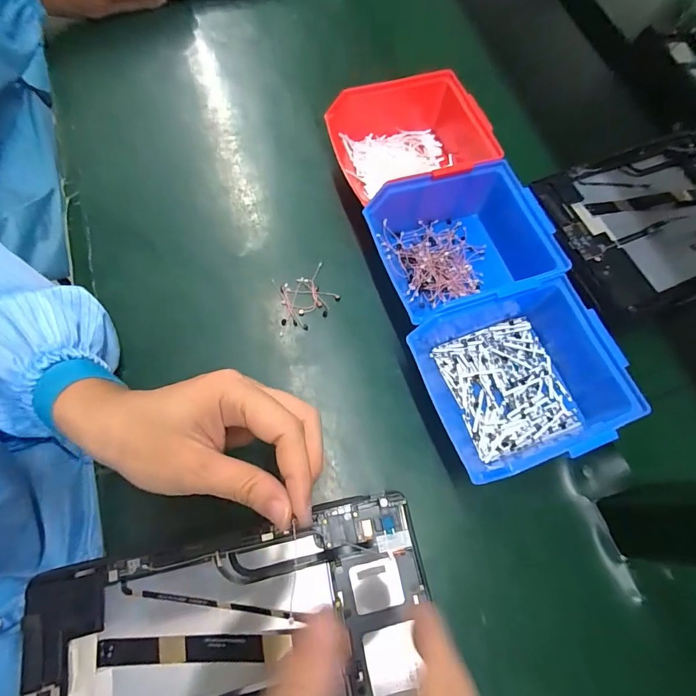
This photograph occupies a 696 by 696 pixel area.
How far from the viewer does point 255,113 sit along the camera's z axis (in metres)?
0.439

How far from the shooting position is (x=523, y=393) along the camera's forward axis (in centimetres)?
34.9

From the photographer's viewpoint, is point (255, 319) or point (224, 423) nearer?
point (224, 423)

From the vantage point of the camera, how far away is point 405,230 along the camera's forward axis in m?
0.394

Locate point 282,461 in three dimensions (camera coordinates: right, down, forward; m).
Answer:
(-0.034, 0.058, 0.211)

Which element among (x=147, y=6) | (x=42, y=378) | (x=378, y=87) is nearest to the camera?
(x=42, y=378)

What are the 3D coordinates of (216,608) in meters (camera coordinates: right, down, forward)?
(-0.082, 0.162, 0.255)

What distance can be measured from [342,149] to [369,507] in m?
0.344

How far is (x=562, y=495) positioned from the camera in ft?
1.055

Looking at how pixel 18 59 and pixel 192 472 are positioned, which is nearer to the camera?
pixel 192 472

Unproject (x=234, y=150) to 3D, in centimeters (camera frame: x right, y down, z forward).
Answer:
(-11.7, -20.4, 42.4)

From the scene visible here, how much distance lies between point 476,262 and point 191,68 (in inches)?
15.30

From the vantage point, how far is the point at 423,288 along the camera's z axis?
1.224ft

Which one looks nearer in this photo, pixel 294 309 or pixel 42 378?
pixel 42 378

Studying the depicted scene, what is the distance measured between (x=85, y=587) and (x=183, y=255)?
26.6 cm

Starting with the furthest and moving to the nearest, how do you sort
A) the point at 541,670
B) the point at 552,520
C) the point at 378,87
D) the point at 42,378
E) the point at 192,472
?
the point at 541,670 → the point at 378,87 → the point at 552,520 → the point at 42,378 → the point at 192,472

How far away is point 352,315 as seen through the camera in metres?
0.366

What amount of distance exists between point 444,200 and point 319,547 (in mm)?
309

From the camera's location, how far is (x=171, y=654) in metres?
0.243

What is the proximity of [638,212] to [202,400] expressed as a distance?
1.391ft

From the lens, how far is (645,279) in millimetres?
359

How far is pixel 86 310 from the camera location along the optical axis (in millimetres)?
281

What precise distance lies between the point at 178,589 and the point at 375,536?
5.07 inches
